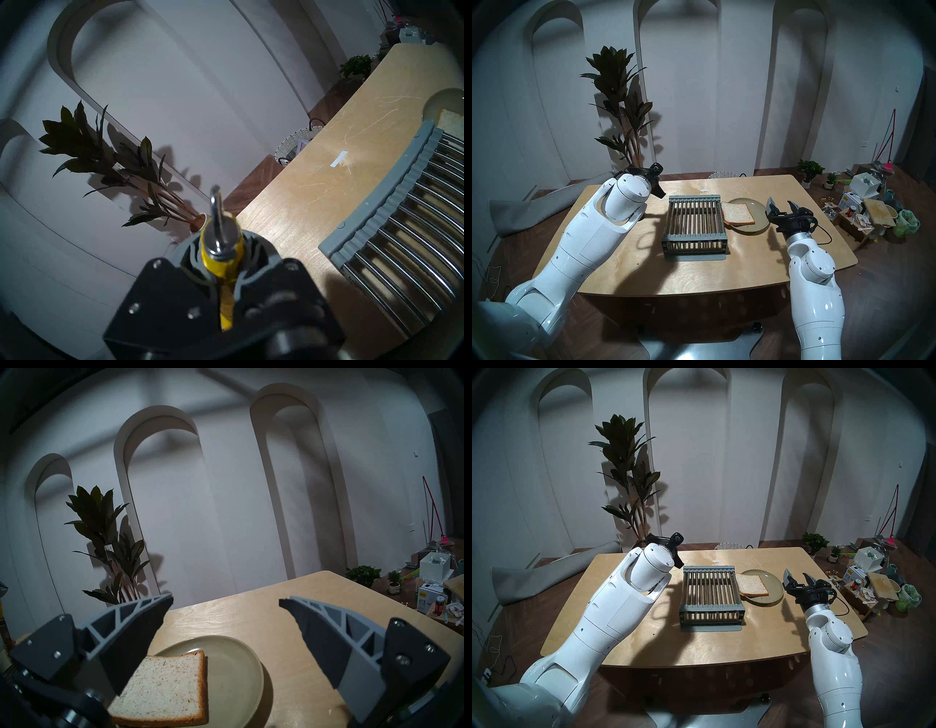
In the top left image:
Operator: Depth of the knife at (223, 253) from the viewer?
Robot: 79 millimeters
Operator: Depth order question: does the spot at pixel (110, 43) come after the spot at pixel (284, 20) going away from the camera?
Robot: No
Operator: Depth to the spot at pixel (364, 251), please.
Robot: 153 millimeters
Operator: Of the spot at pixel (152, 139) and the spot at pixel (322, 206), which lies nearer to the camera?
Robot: The spot at pixel (322, 206)
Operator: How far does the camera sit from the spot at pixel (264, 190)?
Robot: 427 millimeters
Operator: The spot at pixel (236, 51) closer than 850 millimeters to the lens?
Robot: No
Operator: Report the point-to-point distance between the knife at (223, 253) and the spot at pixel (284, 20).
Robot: 2160 millimeters
